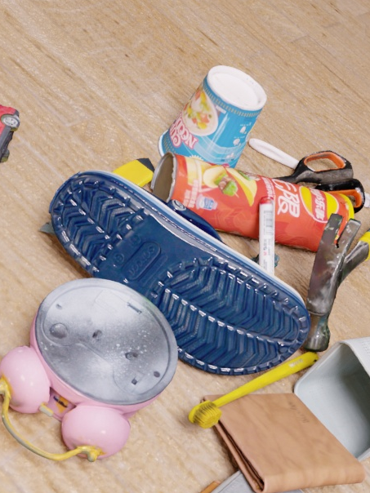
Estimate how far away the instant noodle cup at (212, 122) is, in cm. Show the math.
Edge pixels: (237, 69), (195, 157)
Physical size across the line of sight ≈ 10.9 cm
Size in pixels = √((237 − 195)² + (157 − 69)²) = 98 px
Focal length ≈ 750 px
Distance = focal length × physical size ÷ size in pixels = 750 × 10.9 ÷ 98 = 83.4 cm
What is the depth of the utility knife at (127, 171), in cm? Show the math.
Edge pixels: (41, 227), (154, 167)
Physical size across the line of sight ≈ 12.8 cm
Size in pixels = √((154 − 41)² + (227 − 167)²) = 128 px
Distance = focal length × physical size ÷ size in pixels = 750 × 12.8 ÷ 128 = 75.0 cm
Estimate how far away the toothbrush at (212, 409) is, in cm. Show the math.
Edge pixels: (192, 423), (308, 351)
Physical size across the line of sight ≈ 11.9 cm
Size in pixels = √((308 − 192)² + (423 − 351)²) = 137 px
Distance = focal length × physical size ÷ size in pixels = 750 × 11.9 ÷ 137 = 65.1 cm
